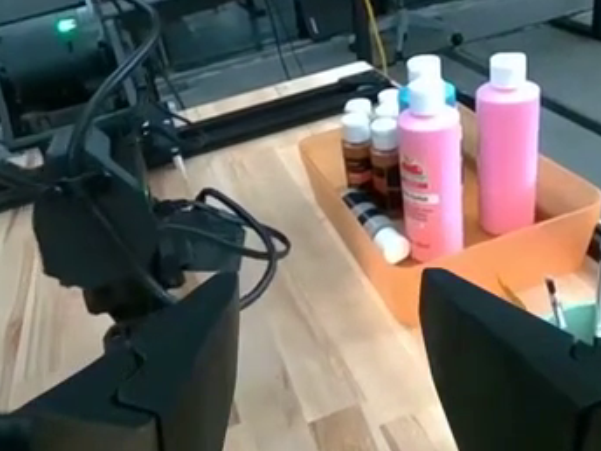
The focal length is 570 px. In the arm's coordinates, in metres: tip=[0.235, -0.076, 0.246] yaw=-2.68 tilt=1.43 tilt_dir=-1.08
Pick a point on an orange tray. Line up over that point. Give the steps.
Orange tray: pixel (544, 250)
Going straight down, the gripper lands: below the picture
Gap right in the picture ≈ 0.151 m
Gap up in the picture ≈ 0.276 m
Picture right, in the arm's axes = (cos(yaw), sin(yaw)) = (cos(-2.68), sin(-2.68)) = (-0.895, -0.445)
Picture up, in the arm's axes = (-sin(yaw), cos(yaw)) = (0.445, -0.895)
Move = gap right * picture right + gap up * picture up = 0.151 * (-0.895, -0.445) + 0.276 * (0.445, -0.895) = (-0.012, -0.314) m
Goal = tip + move = (0.235, -0.076) + (-0.012, -0.314) = (0.223, -0.390) m
Length of the move = sqrt((-0.012)^2 + (-0.314)^2) = 0.314 m
Lined up to begin with (within 0.02 m)? 0.314 >= 0.02, so no
